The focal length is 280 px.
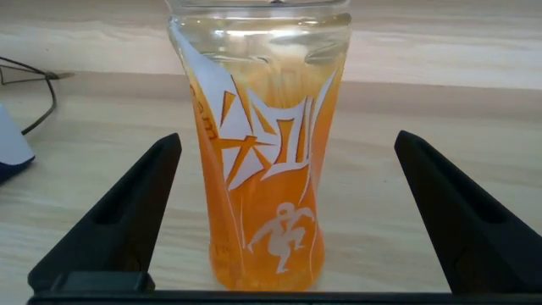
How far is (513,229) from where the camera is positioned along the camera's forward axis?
0.07 m

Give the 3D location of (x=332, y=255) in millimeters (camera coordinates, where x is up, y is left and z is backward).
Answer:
(-73, -45, -195)

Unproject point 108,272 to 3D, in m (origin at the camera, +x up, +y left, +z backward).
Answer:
(-0.027, 0.036, -0.061)

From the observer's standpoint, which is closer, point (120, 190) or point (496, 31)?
point (120, 190)

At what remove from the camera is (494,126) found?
33.8 centimetres

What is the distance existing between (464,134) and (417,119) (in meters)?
0.06

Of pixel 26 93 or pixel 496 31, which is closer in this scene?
pixel 496 31

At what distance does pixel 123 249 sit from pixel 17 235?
219mm

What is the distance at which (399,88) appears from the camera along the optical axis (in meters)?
0.43

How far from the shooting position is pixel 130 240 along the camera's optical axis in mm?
76

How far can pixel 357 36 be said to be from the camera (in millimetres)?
424

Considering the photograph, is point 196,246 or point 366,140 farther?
point 366,140

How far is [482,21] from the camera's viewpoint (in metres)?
0.38

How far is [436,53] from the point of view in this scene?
41.2cm

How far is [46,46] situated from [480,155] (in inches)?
30.90

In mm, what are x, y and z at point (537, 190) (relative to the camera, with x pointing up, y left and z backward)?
(-34, -242, -247)

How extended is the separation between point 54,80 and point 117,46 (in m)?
0.14

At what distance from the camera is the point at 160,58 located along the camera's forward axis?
53.5 centimetres

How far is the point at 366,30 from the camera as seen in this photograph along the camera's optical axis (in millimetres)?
417

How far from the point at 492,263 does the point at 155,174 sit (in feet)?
0.33

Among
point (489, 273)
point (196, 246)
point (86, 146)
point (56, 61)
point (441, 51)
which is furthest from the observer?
point (56, 61)

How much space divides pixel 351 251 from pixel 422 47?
1.169 feet

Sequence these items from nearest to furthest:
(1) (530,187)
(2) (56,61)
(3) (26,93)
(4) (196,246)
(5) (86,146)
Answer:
(4) (196,246)
(1) (530,187)
(5) (86,146)
(3) (26,93)
(2) (56,61)
